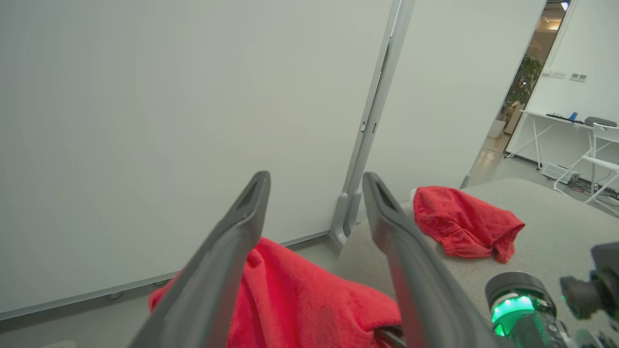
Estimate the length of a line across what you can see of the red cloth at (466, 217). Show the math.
Physical size: about 12.5 cm
Edge pixels: (450, 255), (475, 197)
Size in the image = sqrt((475 - 450)^2 + (255 - 197)^2) = 63 px
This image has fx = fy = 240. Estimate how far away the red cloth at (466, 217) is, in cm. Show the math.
Distance from the camera = focal length * physical size / size in the image = 240 * 12.5 / 63 = 47.6 cm
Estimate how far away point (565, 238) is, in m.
0.56
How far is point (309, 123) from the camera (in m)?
0.65
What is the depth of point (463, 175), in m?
1.40
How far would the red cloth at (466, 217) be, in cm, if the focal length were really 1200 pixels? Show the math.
Distance from the camera = focal length * physical size / size in the image = 1200 * 12.5 / 63 = 238.1 cm
